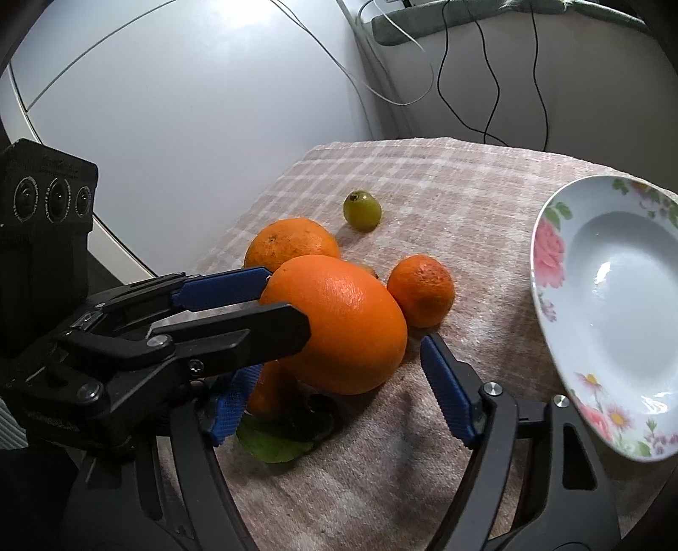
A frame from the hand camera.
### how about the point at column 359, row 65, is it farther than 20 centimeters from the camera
Yes.

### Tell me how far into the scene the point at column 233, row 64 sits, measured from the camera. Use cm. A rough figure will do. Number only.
30

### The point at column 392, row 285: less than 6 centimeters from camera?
No.

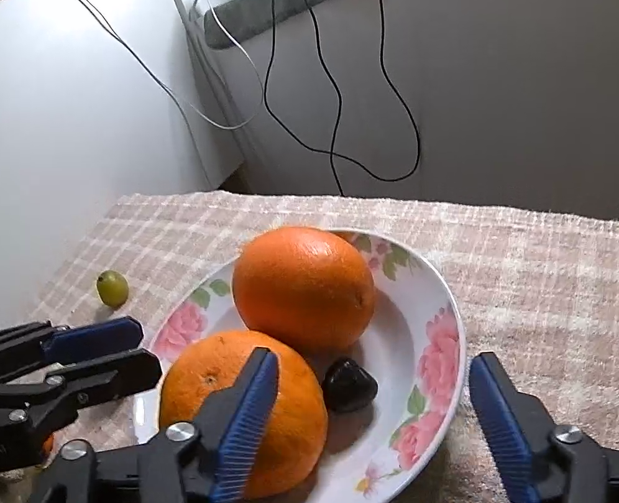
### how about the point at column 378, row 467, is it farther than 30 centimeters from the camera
No.

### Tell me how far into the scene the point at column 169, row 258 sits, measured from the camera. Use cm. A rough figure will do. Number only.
35

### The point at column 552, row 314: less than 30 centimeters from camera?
Yes.

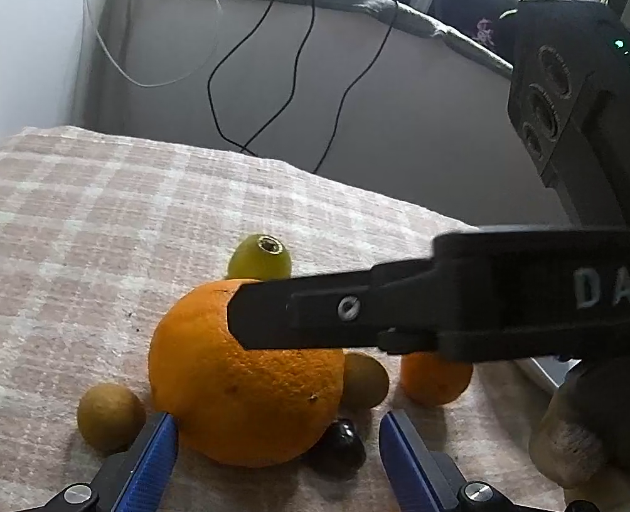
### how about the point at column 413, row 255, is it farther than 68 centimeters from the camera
No.

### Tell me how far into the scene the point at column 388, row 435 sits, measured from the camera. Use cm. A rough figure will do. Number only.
10

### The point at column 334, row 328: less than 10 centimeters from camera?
Yes.

